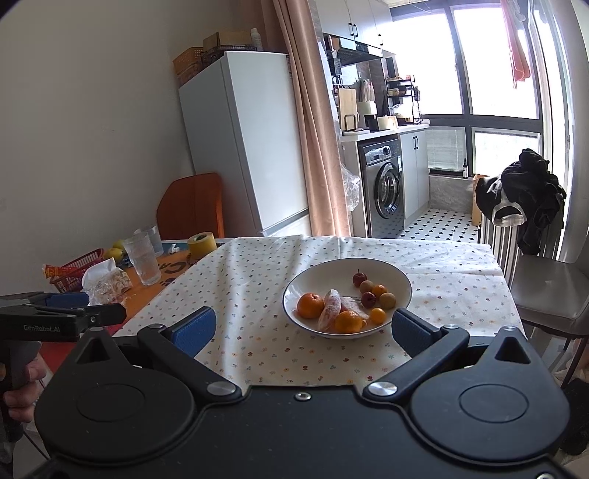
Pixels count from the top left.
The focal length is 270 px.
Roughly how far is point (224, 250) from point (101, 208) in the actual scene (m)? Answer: 0.96 meters
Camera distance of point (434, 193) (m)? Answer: 2.75 meters
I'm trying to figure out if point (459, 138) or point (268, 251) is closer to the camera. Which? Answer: Point (268, 251)
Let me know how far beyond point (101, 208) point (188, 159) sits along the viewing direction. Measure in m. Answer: 0.34 meters
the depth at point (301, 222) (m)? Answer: 1.48 meters
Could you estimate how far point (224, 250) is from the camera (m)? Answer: 0.75 meters
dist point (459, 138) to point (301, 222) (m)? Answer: 2.13 meters
